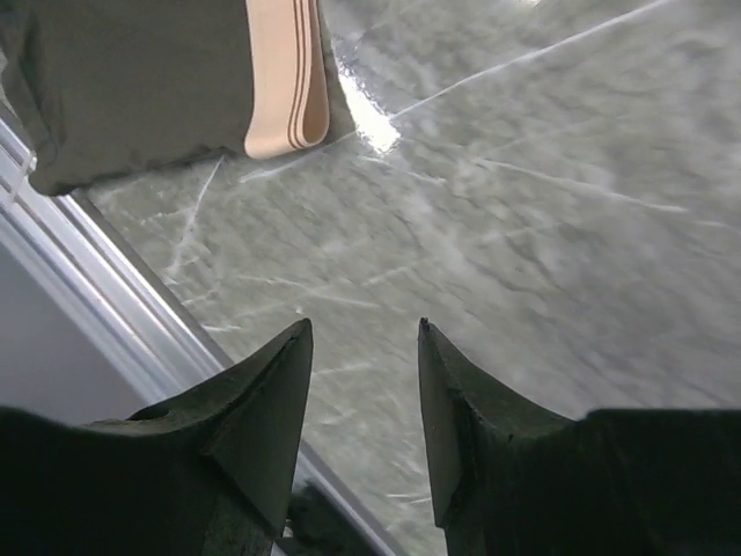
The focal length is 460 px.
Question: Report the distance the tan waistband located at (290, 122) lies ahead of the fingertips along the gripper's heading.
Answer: About 4.3 inches

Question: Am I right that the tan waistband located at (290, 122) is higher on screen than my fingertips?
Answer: Yes

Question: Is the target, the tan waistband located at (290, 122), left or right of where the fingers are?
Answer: Left

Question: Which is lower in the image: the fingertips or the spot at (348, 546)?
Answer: The spot at (348, 546)

